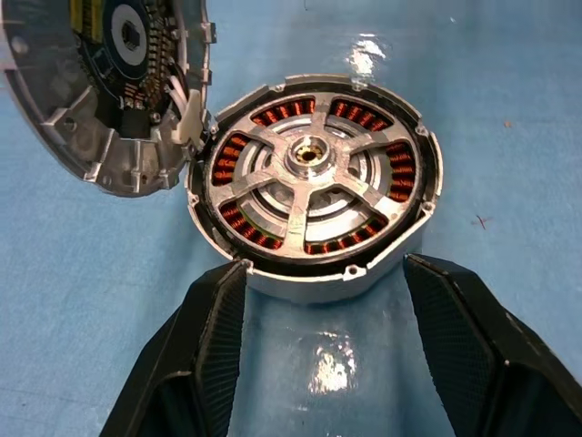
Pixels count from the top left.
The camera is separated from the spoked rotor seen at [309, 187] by 12.3 cm.
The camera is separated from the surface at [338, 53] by 19.4 cm.
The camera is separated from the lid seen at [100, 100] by 9.2 cm.
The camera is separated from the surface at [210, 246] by 15.1 cm.
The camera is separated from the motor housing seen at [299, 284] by 10.8 cm.
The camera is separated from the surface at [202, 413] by 6.5 cm.
